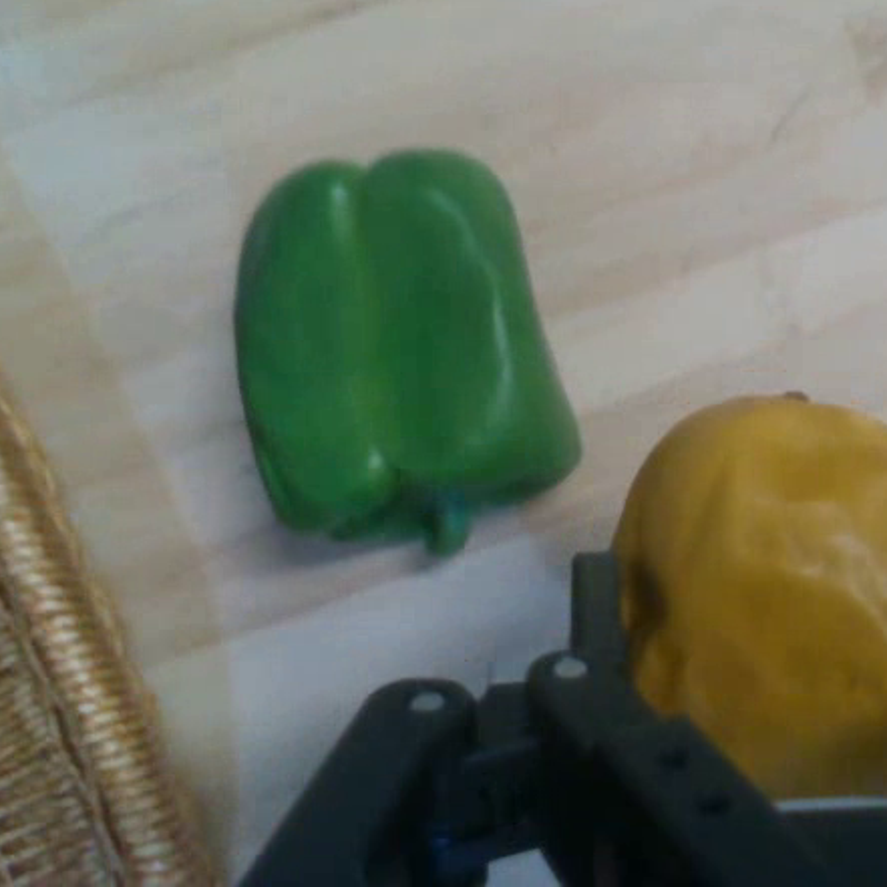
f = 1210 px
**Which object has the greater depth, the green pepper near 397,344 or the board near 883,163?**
board

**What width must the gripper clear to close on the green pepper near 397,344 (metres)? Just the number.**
0.062

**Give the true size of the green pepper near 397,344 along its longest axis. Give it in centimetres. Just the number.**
8.9

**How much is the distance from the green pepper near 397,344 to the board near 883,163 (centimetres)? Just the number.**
12.8

